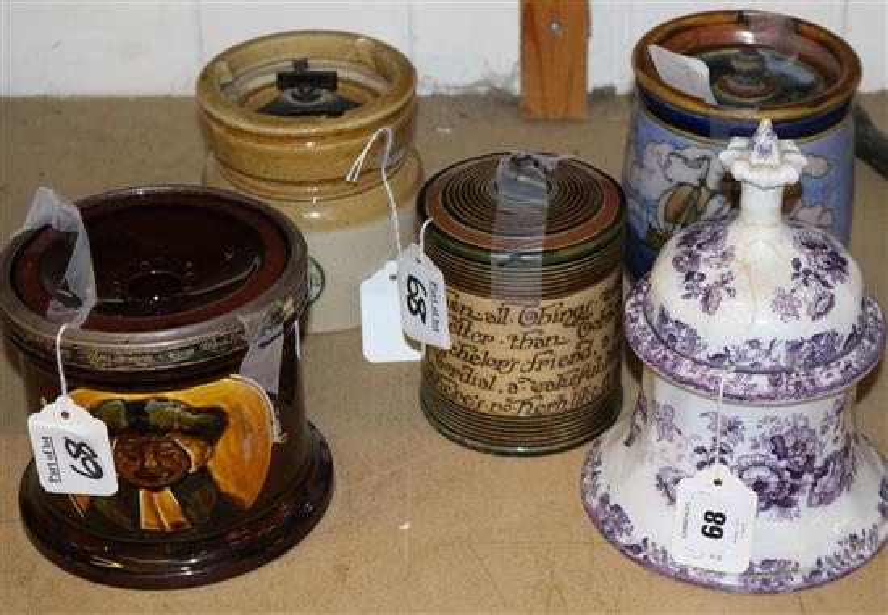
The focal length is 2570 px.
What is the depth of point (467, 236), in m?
1.378
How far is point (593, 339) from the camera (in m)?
1.407
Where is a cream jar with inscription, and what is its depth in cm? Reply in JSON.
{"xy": [523, 302], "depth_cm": 137.9}
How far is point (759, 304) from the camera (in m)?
1.283
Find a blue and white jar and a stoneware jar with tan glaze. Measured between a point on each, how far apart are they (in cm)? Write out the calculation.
Blue and white jar: pixel (743, 96), depth: about 147.9 cm
Stoneware jar with tan glaze: pixel (314, 150), depth: about 146.6 cm
Gap in the image plane: about 24.9 cm
Depth gap = 147.9 - 146.6 = 1.3 cm
Straight-line distance = sqrt(gap in the image plane^2 + depth gap^2) = sqrt(24.9^2 + 1.3^2) = 24.9 cm
